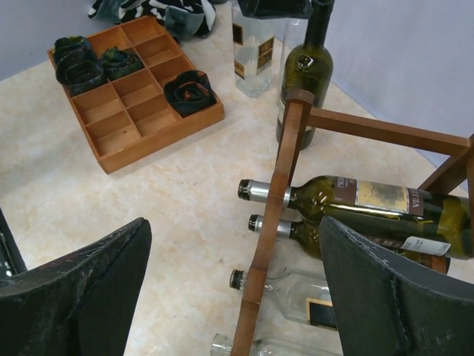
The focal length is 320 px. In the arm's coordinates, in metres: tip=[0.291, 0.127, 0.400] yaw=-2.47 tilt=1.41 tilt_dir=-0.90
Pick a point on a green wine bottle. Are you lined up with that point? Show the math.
Green wine bottle: at (295, 230)
Spot straight below the gripper: (232, 325)
Gap right in the image ≈ 0.094 m
Gap up in the image ≈ 0.128 m
Image right, in the arm's axes = (cos(yaw), sin(yaw)) = (cos(-2.47), sin(-2.47)) = (-0.783, -0.622)
Image up, in the arm's axes = (-sin(yaw), cos(yaw)) = (0.622, -0.783)
Move = gap right * image right + gap up * image up = 0.094 * (-0.783, -0.622) + 0.128 * (0.622, -0.783) = (0.006, -0.159) m
Target = tip + move = (0.291, 0.127) + (0.006, -0.159) = (0.297, -0.032) m
Length of the move = sqrt(0.006^2 + (-0.159)^2) = 0.159 m
Lined up (within 0.02 m)? 0.159 >= 0.02, so no
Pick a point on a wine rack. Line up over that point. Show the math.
Wine rack: at (473, 163)
Spot straight below the gripper: (232, 325)
Gap right in the image ≈ 0.254 m
Gap up in the image ≈ 0.129 m
Image right, in the arm's axes = (cos(yaw), sin(yaw)) = (cos(-2.47), sin(-2.47)) = (-0.783, -0.622)
Image up, in the arm's axes = (-sin(yaw), cos(yaw)) = (0.622, -0.783)
Move = gap right * image right + gap up * image up = 0.254 * (-0.783, -0.622) + 0.129 * (0.622, -0.783) = (-0.119, -0.259) m
Target = tip + move = (0.291, 0.127) + (-0.119, -0.259) = (0.172, -0.132) m
Length of the move = sqrt((-0.119)^2 + (-0.259)^2) = 0.285 m
Lined up before the move (within 0.02 m)? 0.285 >= 0.02, so no
